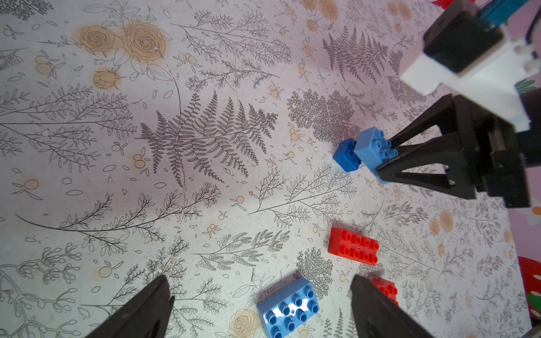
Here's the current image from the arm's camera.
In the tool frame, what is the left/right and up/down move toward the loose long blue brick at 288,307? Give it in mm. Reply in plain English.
The alignment correction needed for the loose long blue brick at 288,307 in the gripper frame is 26 millimetres right and 114 millimetres down.
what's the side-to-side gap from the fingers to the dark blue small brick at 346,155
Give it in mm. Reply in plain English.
I need to move sideways to line up with the dark blue small brick at 346,155, and the move is 113 millimetres right.
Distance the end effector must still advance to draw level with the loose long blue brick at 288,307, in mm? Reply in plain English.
Counting only the direction the gripper points, the loose long blue brick at 288,307 is ahead of the jaw tips by 55 millimetres.
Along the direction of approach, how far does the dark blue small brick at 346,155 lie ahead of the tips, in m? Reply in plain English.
The gripper's remaining advance to be level with the dark blue small brick at 346,155 is 0.178 metres.
